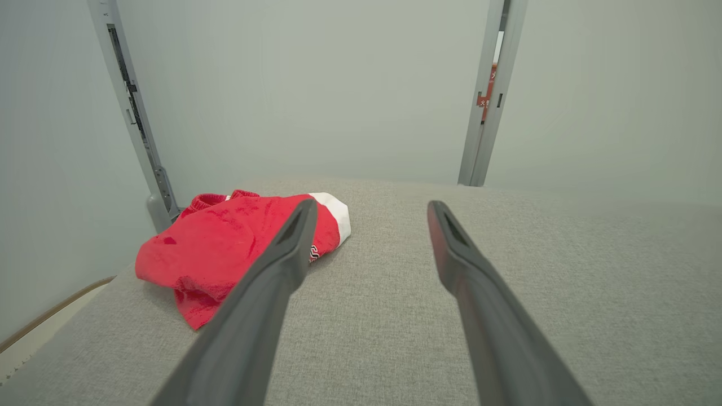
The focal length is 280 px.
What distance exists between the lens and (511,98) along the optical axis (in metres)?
0.683

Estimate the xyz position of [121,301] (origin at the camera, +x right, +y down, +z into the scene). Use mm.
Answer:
(-243, 110, 270)

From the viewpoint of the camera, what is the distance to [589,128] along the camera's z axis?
0.690 metres

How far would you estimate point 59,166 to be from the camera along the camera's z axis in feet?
1.585

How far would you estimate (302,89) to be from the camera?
29.01 inches

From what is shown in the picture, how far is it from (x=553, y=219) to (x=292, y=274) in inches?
16.87

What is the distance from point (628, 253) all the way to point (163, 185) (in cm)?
116.7

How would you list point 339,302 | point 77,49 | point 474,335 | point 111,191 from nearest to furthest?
point 474,335, point 339,302, point 77,49, point 111,191

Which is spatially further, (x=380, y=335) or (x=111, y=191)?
(x=111, y=191)

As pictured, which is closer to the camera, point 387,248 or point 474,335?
point 474,335

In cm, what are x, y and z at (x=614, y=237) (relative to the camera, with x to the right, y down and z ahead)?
(33.5, 5.7, 34.8)

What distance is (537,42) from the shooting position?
2.040 ft

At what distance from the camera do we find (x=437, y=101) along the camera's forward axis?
0.710 m

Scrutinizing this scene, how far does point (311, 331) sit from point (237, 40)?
744mm

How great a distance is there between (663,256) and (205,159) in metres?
1.044

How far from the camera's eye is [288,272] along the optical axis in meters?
0.078

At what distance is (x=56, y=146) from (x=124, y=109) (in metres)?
0.162

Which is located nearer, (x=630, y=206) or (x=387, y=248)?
(x=387, y=248)

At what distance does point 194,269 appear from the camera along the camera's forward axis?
240 mm

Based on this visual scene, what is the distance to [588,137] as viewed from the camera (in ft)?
2.300

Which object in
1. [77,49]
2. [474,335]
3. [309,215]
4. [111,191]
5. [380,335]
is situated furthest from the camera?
[111,191]

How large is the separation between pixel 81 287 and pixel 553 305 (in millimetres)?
812

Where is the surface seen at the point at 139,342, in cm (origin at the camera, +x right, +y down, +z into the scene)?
(-18.9, 12.8, 22.8)
